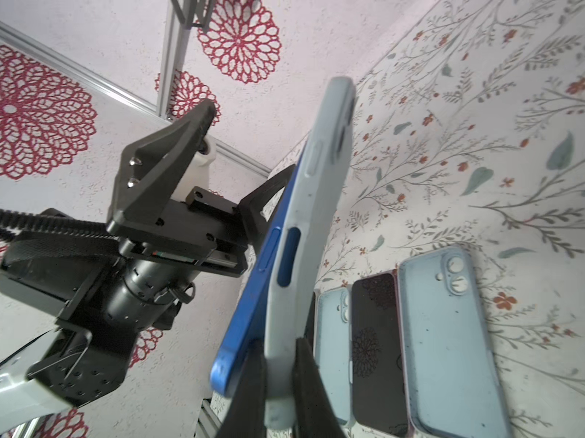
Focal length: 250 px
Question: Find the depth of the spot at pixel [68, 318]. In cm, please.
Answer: It's 20.3 centimetres away.

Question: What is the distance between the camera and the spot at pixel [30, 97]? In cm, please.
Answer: Maybe 64.9 centimetres.

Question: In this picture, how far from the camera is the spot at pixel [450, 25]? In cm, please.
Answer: Roughly 37.5 centimetres.

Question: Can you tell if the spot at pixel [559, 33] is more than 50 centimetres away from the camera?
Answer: No.

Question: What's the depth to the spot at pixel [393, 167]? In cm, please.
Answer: That's 37.3 centimetres.

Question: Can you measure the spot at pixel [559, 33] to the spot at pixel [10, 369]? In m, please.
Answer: About 0.596 metres apart.

